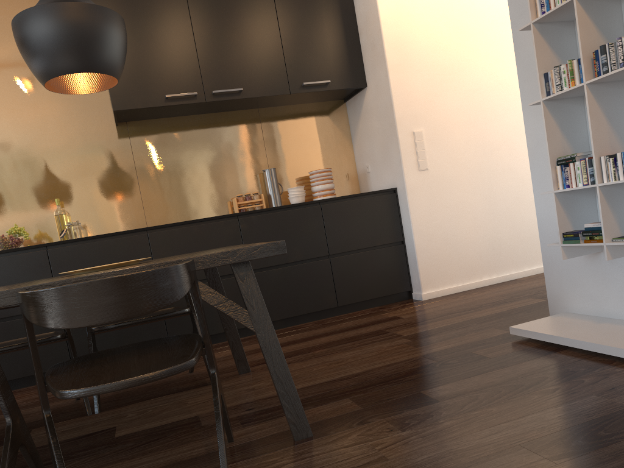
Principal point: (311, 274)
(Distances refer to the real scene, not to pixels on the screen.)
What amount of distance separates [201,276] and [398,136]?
1.78 meters

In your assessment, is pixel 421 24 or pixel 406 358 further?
pixel 421 24

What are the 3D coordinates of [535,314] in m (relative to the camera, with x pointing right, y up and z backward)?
(1.27, -0.23, -3.04)

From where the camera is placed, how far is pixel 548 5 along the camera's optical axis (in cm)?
223

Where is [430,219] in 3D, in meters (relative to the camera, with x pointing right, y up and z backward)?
(0.91, 0.42, -4.13)

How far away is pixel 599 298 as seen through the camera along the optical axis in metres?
2.52

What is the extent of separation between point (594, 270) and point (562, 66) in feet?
3.07

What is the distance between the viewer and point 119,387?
144 cm

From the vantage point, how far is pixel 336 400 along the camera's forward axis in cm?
218

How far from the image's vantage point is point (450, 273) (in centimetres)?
420

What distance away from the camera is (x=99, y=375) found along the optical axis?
155 cm

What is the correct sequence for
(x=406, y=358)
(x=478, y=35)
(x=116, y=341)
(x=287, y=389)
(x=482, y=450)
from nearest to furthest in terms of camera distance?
(x=482, y=450)
(x=287, y=389)
(x=406, y=358)
(x=116, y=341)
(x=478, y=35)

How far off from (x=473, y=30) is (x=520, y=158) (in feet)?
3.49

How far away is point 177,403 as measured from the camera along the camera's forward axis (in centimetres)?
253

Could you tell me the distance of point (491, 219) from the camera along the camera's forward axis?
4.30 m

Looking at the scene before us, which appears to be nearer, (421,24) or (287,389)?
(287,389)

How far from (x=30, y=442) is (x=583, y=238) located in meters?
2.22

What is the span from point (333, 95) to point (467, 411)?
339 centimetres

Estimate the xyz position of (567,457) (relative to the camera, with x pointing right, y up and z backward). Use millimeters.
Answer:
(669, -480, -1414)

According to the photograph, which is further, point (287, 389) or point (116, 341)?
point (116, 341)

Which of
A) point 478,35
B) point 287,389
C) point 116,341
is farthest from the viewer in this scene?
point 478,35

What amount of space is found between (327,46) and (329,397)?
304cm

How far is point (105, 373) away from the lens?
1.55 metres
